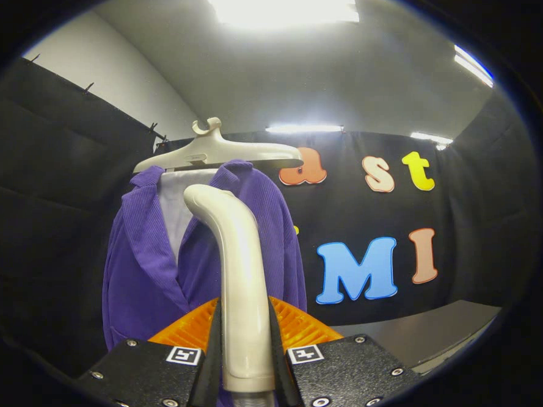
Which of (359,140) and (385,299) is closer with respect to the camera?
(385,299)

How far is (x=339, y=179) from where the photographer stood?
36.08 inches

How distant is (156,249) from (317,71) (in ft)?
8.063

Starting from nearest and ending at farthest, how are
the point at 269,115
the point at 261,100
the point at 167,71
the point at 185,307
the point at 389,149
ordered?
the point at 185,307
the point at 389,149
the point at 167,71
the point at 261,100
the point at 269,115

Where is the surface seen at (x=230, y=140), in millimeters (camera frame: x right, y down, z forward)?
(-221, -414, 1064)

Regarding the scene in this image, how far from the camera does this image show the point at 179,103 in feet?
7.072

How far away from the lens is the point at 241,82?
79.89 inches

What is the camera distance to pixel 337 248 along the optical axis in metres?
0.778

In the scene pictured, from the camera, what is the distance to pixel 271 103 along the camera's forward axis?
2464mm

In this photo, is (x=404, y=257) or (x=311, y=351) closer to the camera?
(x=311, y=351)

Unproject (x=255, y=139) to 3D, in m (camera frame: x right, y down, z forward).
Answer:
(-0.083, -0.412, 1.066)

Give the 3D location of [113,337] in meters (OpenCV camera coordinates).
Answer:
(-0.272, 0.279, 0.190)

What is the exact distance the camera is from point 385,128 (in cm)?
261.4

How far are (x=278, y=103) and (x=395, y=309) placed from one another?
2.811m

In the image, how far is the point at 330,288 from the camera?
0.709 meters

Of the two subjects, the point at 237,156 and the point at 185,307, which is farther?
the point at 237,156

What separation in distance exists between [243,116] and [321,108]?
3.875 feet

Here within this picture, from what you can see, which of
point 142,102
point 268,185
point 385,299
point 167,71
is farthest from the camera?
point 167,71

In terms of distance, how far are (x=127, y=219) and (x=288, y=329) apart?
0.290 m

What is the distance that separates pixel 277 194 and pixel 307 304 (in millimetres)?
622

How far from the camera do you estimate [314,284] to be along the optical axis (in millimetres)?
726

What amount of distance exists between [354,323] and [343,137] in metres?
1.054

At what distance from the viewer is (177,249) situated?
0.885 feet
